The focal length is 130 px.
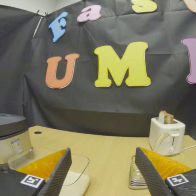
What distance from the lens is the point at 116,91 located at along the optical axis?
77.3cm

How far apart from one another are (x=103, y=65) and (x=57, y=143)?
1.975ft

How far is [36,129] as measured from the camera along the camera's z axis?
945mm

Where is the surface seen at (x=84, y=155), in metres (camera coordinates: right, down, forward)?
(-0.060, 0.286, 0.520)

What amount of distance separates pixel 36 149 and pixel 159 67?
80.1cm

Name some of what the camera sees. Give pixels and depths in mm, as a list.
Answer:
- cooker (0,140): 301 mm
- wooden table (102,142): 682 mm
- holder (134,174): 266 mm
- rice dish (74,185): 276 mm

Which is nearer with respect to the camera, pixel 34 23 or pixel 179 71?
pixel 179 71

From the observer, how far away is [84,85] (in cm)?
86.9

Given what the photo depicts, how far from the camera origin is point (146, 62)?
2.241 ft

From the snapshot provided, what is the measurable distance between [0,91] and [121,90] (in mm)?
1005

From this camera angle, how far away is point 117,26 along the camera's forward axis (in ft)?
2.561

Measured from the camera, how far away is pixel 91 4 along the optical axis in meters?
0.913

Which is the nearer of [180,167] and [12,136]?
[180,167]

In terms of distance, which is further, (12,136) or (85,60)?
(85,60)

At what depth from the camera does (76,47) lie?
3.074 feet

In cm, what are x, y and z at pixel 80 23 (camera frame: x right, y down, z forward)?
(-15.0, -73.1, 94.8)

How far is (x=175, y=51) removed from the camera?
1.951 ft

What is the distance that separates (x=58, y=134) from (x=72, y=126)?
129mm
